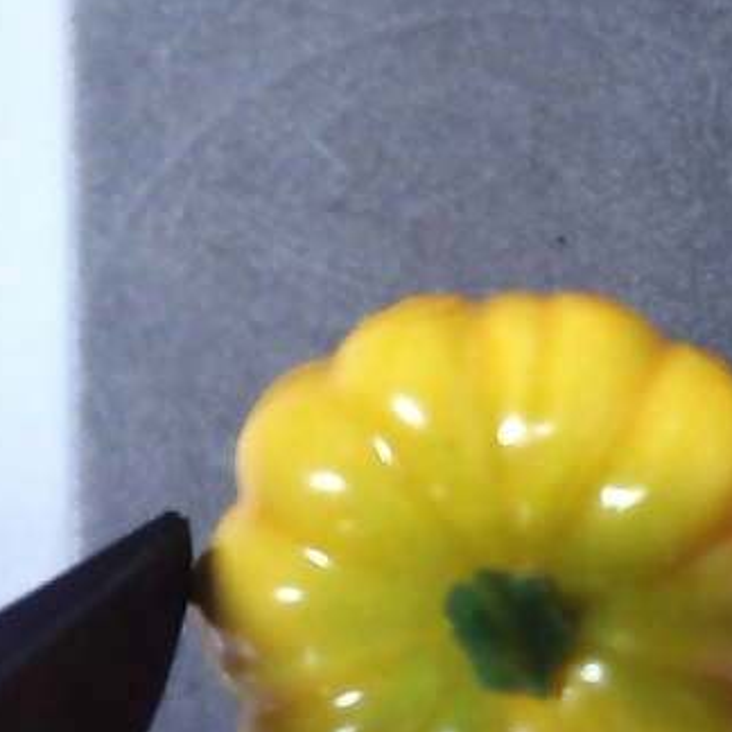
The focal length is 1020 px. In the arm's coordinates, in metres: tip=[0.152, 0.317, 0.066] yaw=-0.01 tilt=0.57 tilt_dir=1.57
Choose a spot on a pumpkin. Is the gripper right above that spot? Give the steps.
Pumpkin: at (513, 437)
Spot straight below the gripper: (516, 544)
Offset right in the picture ~ -0.001 m
Offset up in the picture ~ 0.012 m
Picture right, in the arm's axes = (cos(yaw), sin(yaw)) = (cos(-0.01), sin(-0.01)) = (1.000, -0.010)
Picture up, in the arm's axes = (-sin(yaw), cos(yaw)) = (0.010, 1.000)
Move = offset right * picture right + offset up * picture up = -0.001 * (1.000, -0.010) + 0.012 * (0.010, 1.000) = (-0.001, 0.012) m
Target = tip + move = (0.152, 0.317) + (-0.001, 0.012) = (0.151, 0.329) m
Distance to move = sqrt((-0.001)**2 + 0.012**2) = 0.012 m
Lined up (within 0.02 m)? 0.012 < 0.02, so yes
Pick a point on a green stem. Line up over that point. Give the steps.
Green stem: at (513, 633)
Spot straight below the gripper: (516, 544)
Offset right in the picture ~ -0.001 m
Offset up in the picture ~ -0.007 m
Picture right, in the arm's axes = (cos(yaw), sin(yaw)) = (cos(-0.01), sin(-0.01)) = (1.000, -0.010)
Picture up, in the arm's axes = (-sin(yaw), cos(yaw)) = (0.010, 1.000)
Move = offset right * picture right + offset up * picture up = -0.001 * (1.000, -0.010) + (-0.007) * (0.010, 1.000) = (-0.001, -0.007) m
Target = tip + move = (0.152, 0.317) + (-0.001, -0.007) = (0.151, 0.310) m
Distance to move = sqrt((-0.001)**2 + (-0.007)**2) = 0.007 m
Lined up before the move (within 0.02 m)? 0.007 < 0.02, so yes
